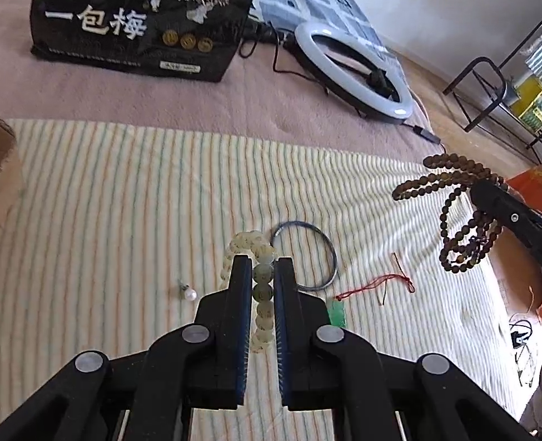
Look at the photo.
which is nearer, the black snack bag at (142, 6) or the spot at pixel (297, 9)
the black snack bag at (142, 6)

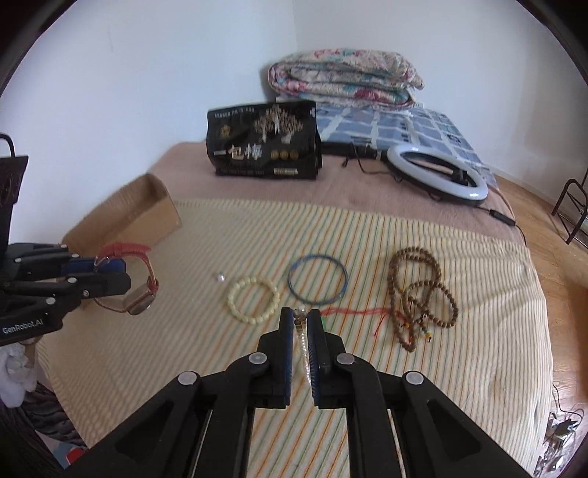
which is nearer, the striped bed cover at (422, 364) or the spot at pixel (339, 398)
the spot at pixel (339, 398)

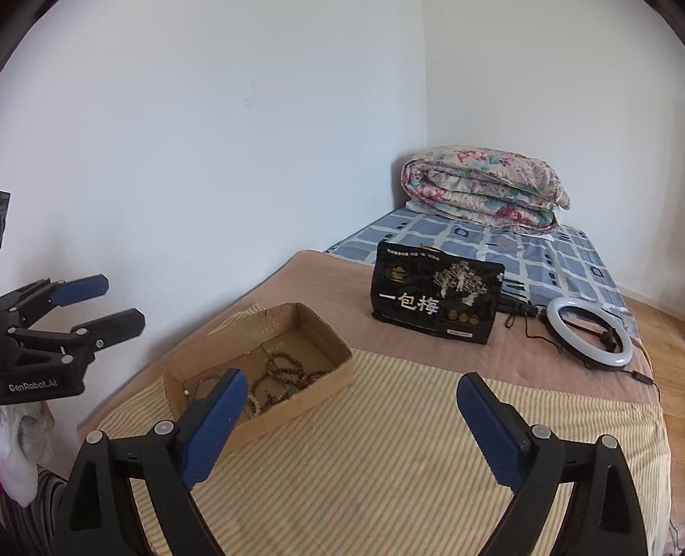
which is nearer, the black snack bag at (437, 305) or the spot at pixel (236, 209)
the black snack bag at (437, 305)

